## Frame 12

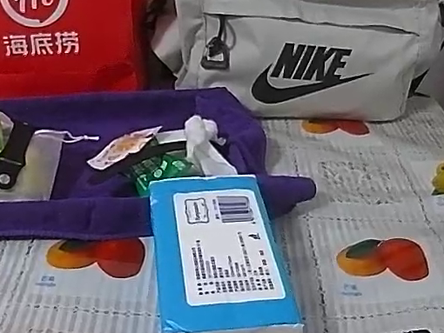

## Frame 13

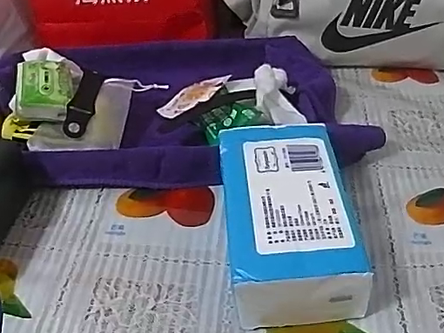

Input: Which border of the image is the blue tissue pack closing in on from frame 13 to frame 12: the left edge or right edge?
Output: Left edge.
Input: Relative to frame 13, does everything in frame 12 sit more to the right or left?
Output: Left.
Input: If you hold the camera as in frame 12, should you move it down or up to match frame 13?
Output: Down.
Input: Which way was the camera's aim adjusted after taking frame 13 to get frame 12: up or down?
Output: Up.
